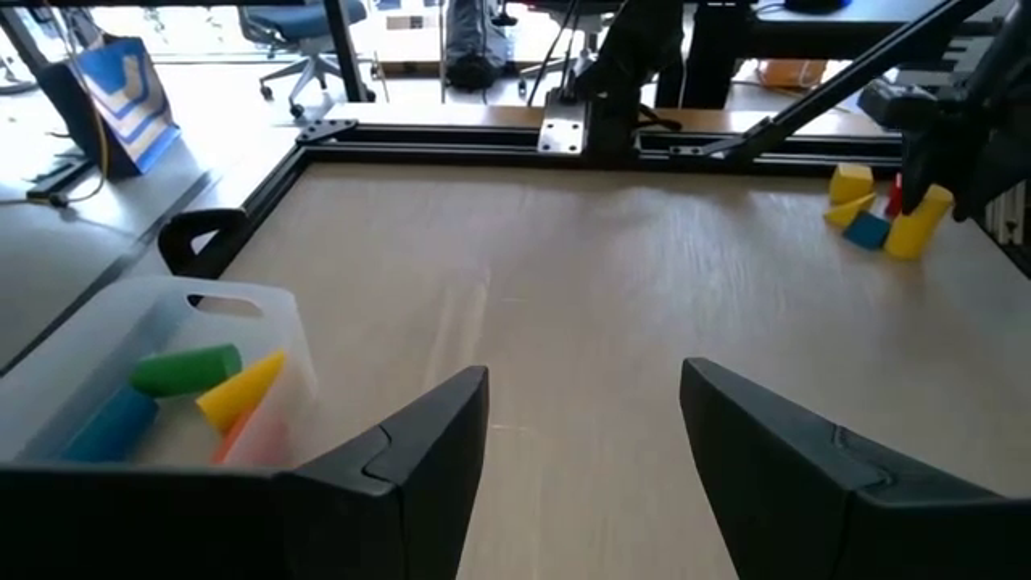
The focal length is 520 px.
- Taking the green cylinder at (187,371) as the reference point, is the blue block at (867,231) to the right or to the left in the picture?
= right
- Is the green cylinder at (187,371) less broad than 0.06 m?
= Yes.
- Which way across the photo must the yellow block at (231,400) be dragged so that it reaches the blue block at (867,231)? Answer right or left.
= right
- The blue block at (867,231) doesn't move. Which direction in the frame, up or down, does the green cylinder at (187,371) have to travel to reach it?
= up
- On the screen, to get to the yellow block at (231,400), which vertical direction does the blue block at (867,231) need to take?
= down
